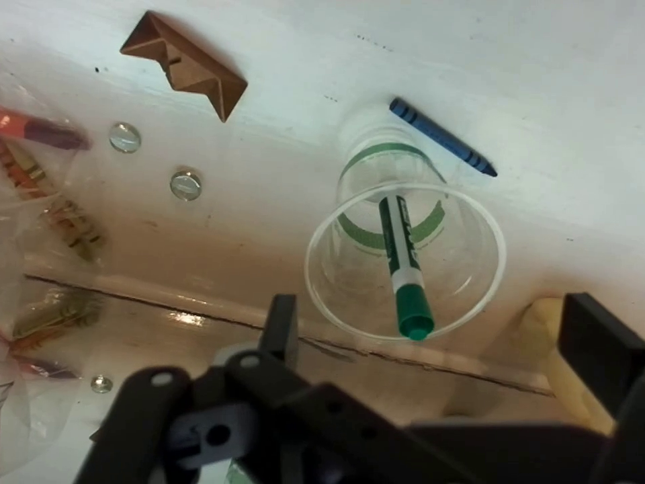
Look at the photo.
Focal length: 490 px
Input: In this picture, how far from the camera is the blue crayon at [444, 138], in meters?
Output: 0.300
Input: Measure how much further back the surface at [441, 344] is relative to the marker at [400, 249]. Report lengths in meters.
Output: 0.165
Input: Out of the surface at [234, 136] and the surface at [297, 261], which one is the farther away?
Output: surface at [297, 261]
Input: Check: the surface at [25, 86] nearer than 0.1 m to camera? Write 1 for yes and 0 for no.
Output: 0
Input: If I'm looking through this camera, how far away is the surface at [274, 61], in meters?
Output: 0.282
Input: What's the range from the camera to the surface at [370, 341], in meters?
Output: 0.411
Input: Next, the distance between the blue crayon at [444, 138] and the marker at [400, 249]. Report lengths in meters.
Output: 0.091
